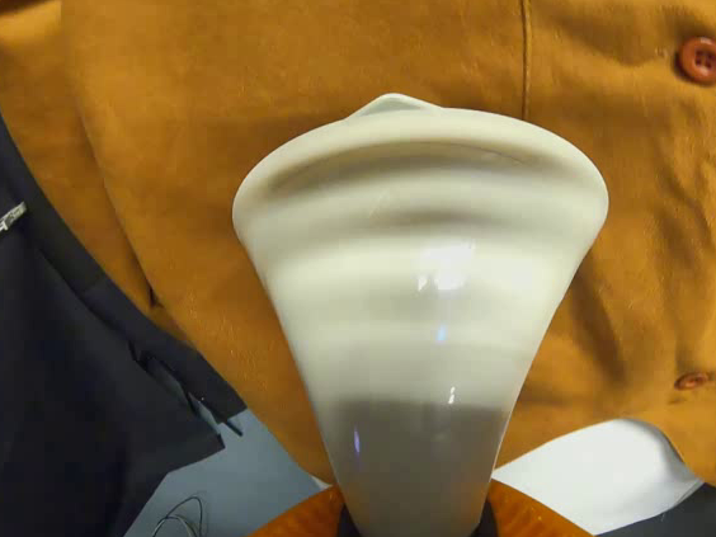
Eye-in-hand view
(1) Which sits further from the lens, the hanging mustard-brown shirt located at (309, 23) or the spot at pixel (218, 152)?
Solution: I'd go with the spot at pixel (218, 152).
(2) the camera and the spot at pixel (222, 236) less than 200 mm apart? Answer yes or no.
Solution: yes
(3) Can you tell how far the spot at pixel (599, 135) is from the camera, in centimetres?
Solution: 8.5 cm or so.
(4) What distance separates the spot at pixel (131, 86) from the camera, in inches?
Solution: 3.5 in, roughly.
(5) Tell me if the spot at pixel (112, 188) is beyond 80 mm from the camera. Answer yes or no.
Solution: yes
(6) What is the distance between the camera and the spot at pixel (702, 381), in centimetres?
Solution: Roughly 12.9 cm.
